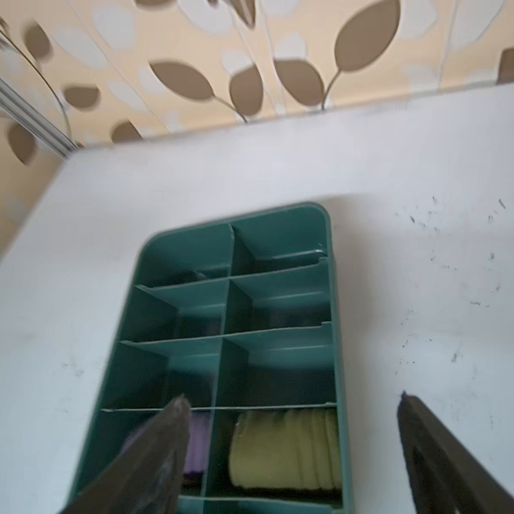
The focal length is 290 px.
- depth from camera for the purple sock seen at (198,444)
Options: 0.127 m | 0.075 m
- 0.075 m
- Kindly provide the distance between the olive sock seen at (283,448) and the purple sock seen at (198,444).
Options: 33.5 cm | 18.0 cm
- 18.0 cm
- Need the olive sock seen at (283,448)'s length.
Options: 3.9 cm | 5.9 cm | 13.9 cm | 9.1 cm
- 9.1 cm
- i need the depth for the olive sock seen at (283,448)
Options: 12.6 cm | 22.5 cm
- 22.5 cm
